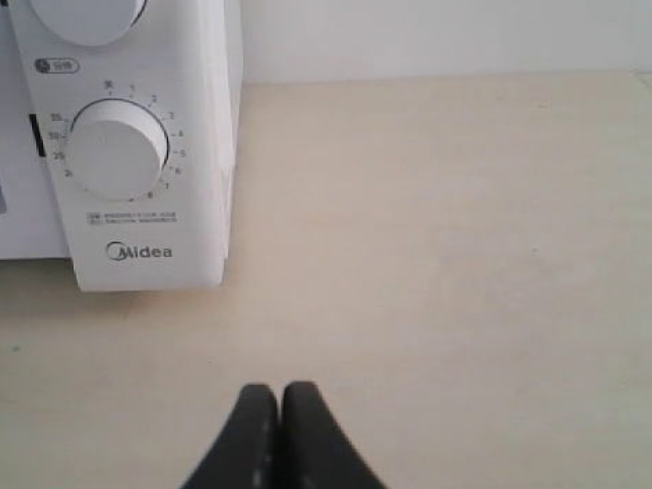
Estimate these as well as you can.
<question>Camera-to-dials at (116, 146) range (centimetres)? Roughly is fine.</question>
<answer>31 cm</answer>
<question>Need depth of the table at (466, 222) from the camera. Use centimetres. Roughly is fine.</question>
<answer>47 cm</answer>
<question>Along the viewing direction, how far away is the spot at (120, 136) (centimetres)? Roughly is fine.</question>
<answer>31 cm</answer>
